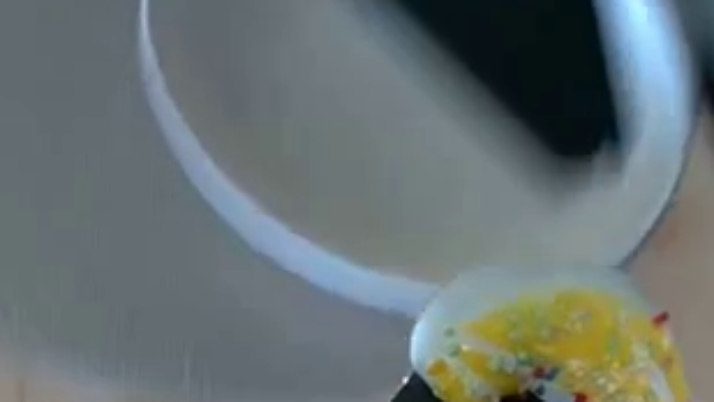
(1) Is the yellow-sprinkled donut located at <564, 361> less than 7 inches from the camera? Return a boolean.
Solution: true
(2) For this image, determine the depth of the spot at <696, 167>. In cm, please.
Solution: ~33 centimetres
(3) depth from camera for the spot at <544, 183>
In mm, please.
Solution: ~289 millimetres
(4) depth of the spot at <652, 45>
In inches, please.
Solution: ~12 inches
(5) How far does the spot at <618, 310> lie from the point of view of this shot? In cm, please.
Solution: ~10 centimetres
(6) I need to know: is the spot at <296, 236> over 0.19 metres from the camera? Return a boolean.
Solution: true
